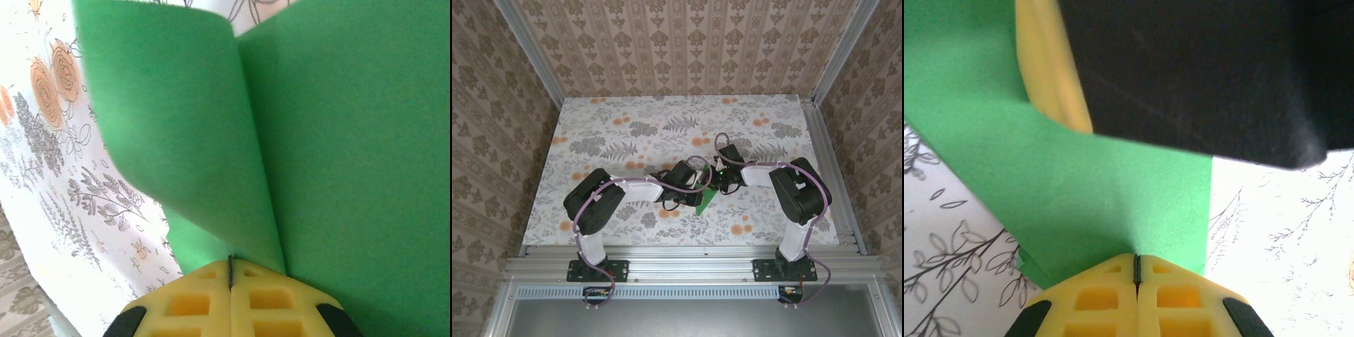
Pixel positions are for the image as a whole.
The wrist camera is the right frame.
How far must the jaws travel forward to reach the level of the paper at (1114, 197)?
0.9cm

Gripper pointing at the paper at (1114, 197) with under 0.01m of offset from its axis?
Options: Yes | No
No

